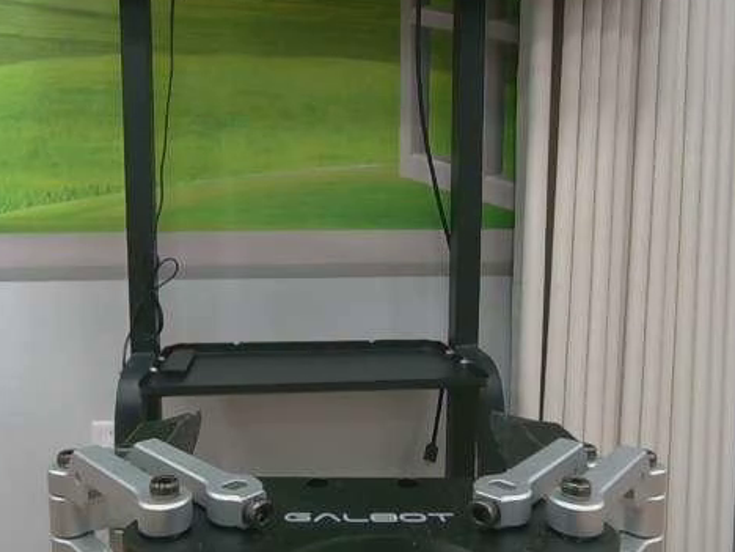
**Question:** Find the real distance, not the image one, between the spot at <696, 139> and the spot at <209, 44>. (in cm) Digits only.
**Answer:** 80.3

**Question:** How far is the spot at <391, 426> from me, looking through this camera in cm? Digits only.
**Answer:** 114.4

**Question:** Can you tell how far the spot at <440, 107> is from the camera in cm? Digits only.
**Answer:** 108.3

**Question:** Report the depth value at the spot at <19, 30>. (in cm) Digits only.
**Answer:** 98.1

**Question:** What depth does the camera see the spot at <396, 238> at in cm? Digits only.
**Answer:** 110.5

**Question:** What's the camera depth reading for the spot at <688, 360> in cm? Digits only.
**Answer:** 104.9

